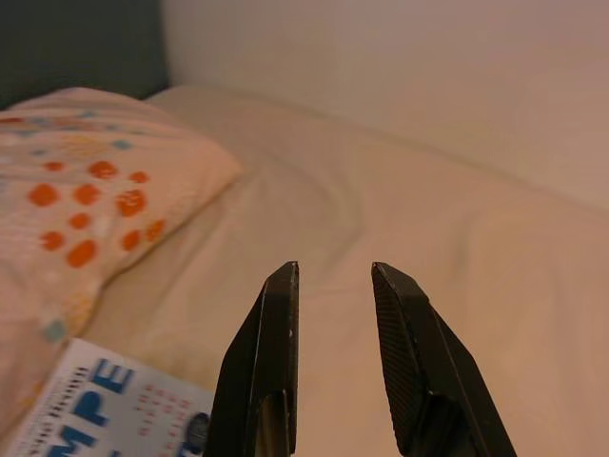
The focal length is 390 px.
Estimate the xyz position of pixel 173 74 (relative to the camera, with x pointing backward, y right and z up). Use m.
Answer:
(-0.984, -0.338, 0.381)

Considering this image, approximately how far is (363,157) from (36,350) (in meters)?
0.635

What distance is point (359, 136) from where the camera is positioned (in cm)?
86.7

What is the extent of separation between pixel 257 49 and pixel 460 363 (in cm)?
91.7

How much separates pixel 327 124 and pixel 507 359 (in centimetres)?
59.8

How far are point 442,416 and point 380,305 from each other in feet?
0.129

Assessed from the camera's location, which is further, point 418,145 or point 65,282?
point 418,145

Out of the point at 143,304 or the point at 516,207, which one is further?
the point at 516,207

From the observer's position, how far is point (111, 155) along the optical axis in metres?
0.541

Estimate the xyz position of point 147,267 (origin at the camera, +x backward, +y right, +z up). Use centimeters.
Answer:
(-55.4, -22.7, -6.0)

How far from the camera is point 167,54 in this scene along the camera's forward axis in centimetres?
95.0

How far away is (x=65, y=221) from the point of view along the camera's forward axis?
45.2 centimetres

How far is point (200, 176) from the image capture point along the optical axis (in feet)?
2.044

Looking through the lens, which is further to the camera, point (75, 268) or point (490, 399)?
point (75, 268)

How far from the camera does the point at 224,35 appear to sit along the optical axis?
0.877m

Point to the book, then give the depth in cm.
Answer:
[106,405], 38.6 cm

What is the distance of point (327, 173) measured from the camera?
77.0 cm

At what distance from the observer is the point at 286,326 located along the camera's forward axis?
0.261 feet
